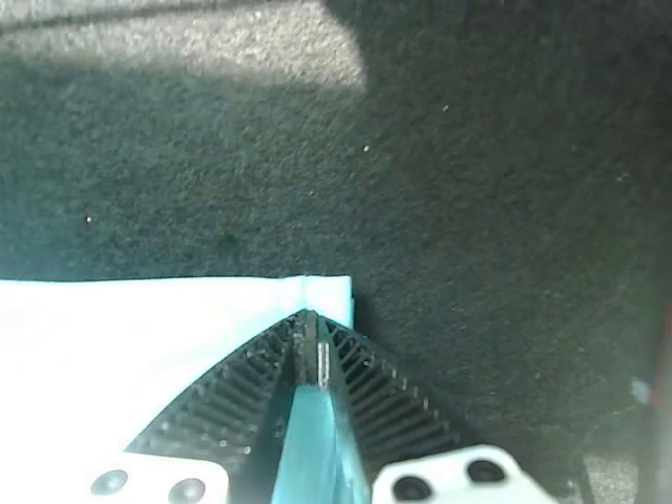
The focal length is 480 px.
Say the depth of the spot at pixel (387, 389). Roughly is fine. About 0.10m from the camera.
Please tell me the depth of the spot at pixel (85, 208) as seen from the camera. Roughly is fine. Close to 0.14m.
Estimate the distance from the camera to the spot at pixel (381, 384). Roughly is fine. Around 0.10m.
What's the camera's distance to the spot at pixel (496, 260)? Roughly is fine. I'd say 0.14m.
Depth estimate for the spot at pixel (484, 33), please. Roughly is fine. That's 0.13m.
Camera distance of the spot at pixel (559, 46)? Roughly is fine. I'd say 0.13m.
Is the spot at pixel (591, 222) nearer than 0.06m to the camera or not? no
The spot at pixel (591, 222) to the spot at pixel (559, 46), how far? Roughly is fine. About 0.05m.
